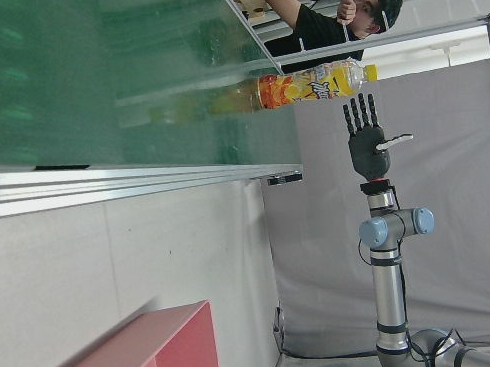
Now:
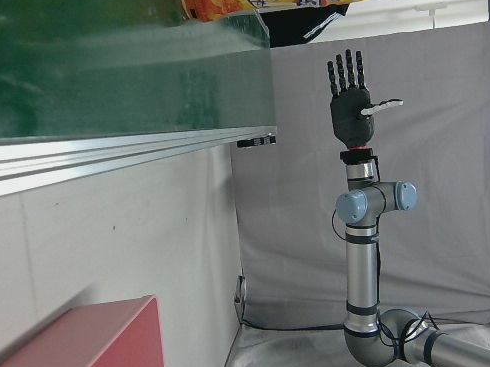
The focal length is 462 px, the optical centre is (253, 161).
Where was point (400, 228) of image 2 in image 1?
[426, 254]
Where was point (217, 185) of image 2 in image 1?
[252, 221]
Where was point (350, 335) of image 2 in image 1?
[383, 353]
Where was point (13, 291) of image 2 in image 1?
[104, 294]
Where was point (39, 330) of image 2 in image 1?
[122, 327]
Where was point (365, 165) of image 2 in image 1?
[385, 195]
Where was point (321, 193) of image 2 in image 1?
[348, 225]
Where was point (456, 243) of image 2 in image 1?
[482, 266]
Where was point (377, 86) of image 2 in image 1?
[393, 123]
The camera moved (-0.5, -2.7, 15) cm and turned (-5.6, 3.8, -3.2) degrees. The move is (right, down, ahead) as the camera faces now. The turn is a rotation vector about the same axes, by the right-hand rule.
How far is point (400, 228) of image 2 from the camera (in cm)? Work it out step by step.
Same point in image 1: (426, 254)
Lens distortion: small
Without the rotation = (426, 254) rotated by (5.6, -3.8, 3.2) degrees = (386, 215)
Shift in x = 386 − 400 = -14 px
Pixels from centre = 386 − 253 = 133 px
Depth = (focal length × move right − pixels from centre × move ahead) / shift = (462 × (-0.5) − 133 × 15) / (-14) = (-231 − 1995) / (-14) = -2226 / (-14) = 159.0 cm
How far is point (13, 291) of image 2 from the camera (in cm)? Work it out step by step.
Same point in image 1: (104, 294)
Lens distortion: small
Without the rotation = (104, 294) rotated by (5.6, -3.8, 3.2) degrees = (67, 240)
Shift in x = 67 − 13 = 54 px
Pixels from centre = 67 − 253 = -186 px
Depth = (focal length × move right − pixels from centre × move ahead) / shift = (462 × (-0.5) − (-186) × 15) / 54 = (-231 − (-2790)) / 54 = 2559 / 54 = 47.4 cm
